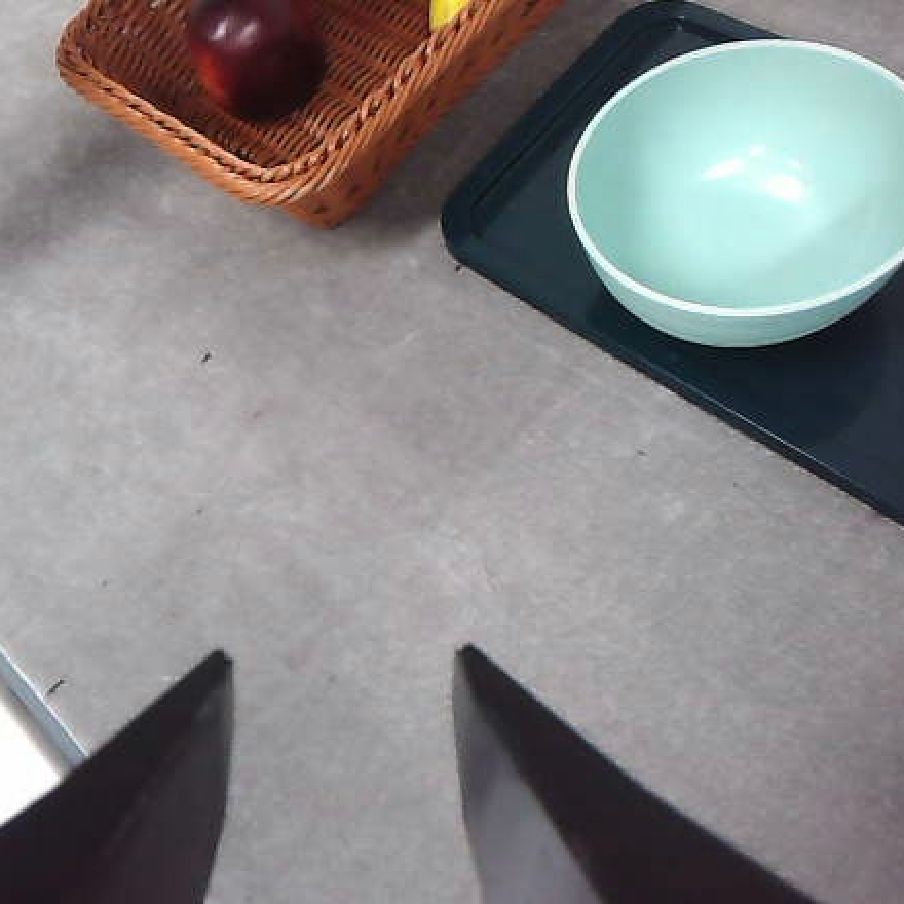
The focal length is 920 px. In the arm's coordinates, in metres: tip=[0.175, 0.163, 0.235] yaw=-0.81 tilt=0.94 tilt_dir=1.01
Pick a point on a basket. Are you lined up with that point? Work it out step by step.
Basket: pixel (315, 163)
Where the gripper would land if it went straight down: (548, 868)
Gap right in the picture ≈ -0.057 m
Gap up in the picture ≈ 0.258 m
Picture right, in the arm's axes = (cos(yaw), sin(yaw)) = (cos(-0.81), sin(-0.81)) = (0.689, -0.724)
Picture up, in the arm's axes = (-sin(yaw), cos(yaw)) = (0.724, 0.689)
Move = gap right × picture right + gap up × picture up = -0.057 × (0.689, -0.724) + 0.258 × (0.724, 0.689) = (0.148, 0.219) m
New position = tip + move = (0.175, 0.163) + (0.148, 0.219) = (0.323, 0.382) m
Length of the move = √(0.148² + 0.219²) = 0.264 m
Lined up (within 0.02 m)? 0.264 ≥ 0.02, so no
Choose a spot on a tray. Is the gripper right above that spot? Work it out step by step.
Tray: pixel (868, 399)
Where the gripper would land if it went straight down: (548, 868)
Gap right in the picture ≈ 0.130 m
Gap up in the picture ≈ 0.150 m
Picture right, in the arm's axes = (cos(yaw), sin(yaw)) = (cos(-0.81), sin(-0.81)) = (0.689, -0.724)
Picture up, in the arm's axes = (-sin(yaw), cos(yaw)) = (0.724, 0.689)
Move = gap right × picture right + gap up × picture up = 0.130 × (0.689, -0.724) + 0.150 × (0.724, 0.689) = (0.198, 0.009) m
New position = tip + move = (0.175, 0.163) + (0.198, 0.009) = (0.373, 0.172) m
Length of the move = √(0.198² + 0.009²) = 0.198 m
Lined up (within 0.02 m)? 0.198 ≥ 0.02, so no
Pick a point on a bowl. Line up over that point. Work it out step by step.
Bowl: pixel (759, 181)
Where the gripper would land if it went straight down: (548, 868)
Gap right in the picture ≈ 0.113 m
Gap up in the picture ≈ 0.248 m
Picture right, in the arm's axes = (cos(yaw), sin(yaw)) = (cos(-0.81), sin(-0.81)) = (0.689, -0.724)
Picture up, in the arm's axes = (-sin(yaw), cos(yaw)) = (0.724, 0.689)
Move = gap right × picture right + gap up × picture up = 0.113 × (0.689, -0.724) + 0.248 × (0.724, 0.689) = (0.257, 0.089) m
New position = tip + move = (0.175, 0.163) + (0.257, 0.089) = (0.432, 0.252) m
Length of the move = √(0.257² + 0.089²) = 0.272 m
Lined up to begin with (within 0.02 m)? 0.272 ≥ 0.02, so no
